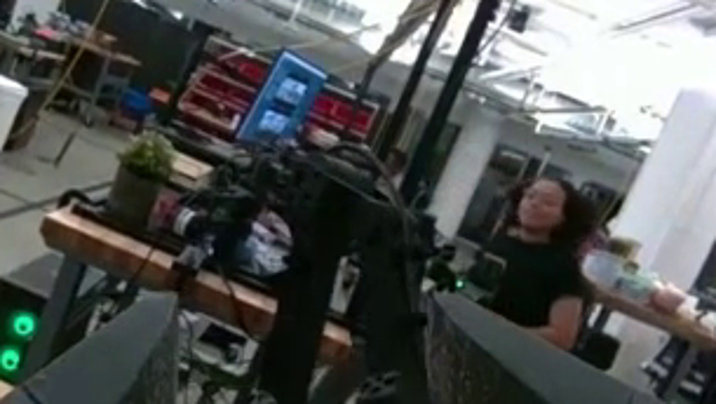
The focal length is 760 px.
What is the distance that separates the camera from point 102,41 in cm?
571.4

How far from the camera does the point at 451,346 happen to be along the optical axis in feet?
0.319

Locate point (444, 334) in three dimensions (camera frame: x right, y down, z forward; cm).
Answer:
(1.1, 1.7, 10.1)

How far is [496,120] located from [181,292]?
4165mm

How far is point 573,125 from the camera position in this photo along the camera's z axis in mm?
5649

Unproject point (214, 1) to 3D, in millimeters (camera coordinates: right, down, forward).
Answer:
(-1104, -1540, 5729)

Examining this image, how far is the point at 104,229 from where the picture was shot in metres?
1.908

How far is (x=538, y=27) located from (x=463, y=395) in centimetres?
577.0

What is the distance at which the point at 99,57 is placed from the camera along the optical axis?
5729mm

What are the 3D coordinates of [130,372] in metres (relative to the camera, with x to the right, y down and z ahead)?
(-0.023, 0.017, 0.076)

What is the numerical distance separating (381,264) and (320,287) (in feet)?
0.266

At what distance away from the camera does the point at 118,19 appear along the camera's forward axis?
5.732 meters

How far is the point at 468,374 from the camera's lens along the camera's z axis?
93mm

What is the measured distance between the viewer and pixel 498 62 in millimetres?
5657

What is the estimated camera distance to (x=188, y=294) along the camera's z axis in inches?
73.51
